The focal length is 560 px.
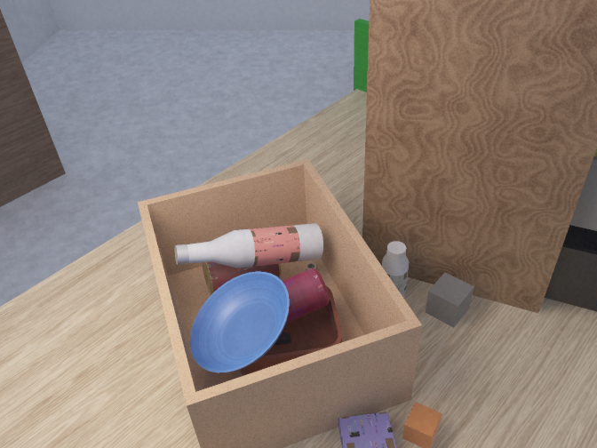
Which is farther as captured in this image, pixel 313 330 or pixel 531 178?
pixel 313 330

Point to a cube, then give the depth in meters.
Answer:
[449, 300], 0.883 meters

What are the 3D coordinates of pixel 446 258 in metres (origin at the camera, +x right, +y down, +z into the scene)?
(0.245, 0.057, 0.930)

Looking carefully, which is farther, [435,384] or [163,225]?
[163,225]

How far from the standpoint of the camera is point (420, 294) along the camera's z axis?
964 millimetres

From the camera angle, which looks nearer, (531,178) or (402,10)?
(402,10)

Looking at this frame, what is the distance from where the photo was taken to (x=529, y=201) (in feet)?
2.616

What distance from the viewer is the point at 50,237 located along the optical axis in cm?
256.0

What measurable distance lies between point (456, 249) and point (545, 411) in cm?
26.8

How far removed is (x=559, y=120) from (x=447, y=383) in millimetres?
401

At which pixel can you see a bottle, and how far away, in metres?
[396, 265], 0.903 metres

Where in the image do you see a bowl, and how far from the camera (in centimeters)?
(239,322), 81.8 centimeters

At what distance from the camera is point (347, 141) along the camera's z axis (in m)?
1.335

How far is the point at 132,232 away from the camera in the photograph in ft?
3.695

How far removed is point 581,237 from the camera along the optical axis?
3.357 feet

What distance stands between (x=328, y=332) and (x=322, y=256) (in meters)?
0.166

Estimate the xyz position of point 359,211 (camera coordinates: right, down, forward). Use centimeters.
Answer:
(12.4, -2.6, 114.0)

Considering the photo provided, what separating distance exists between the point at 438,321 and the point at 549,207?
0.837 feet

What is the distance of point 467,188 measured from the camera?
82.7cm

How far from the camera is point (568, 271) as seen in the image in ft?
2.867
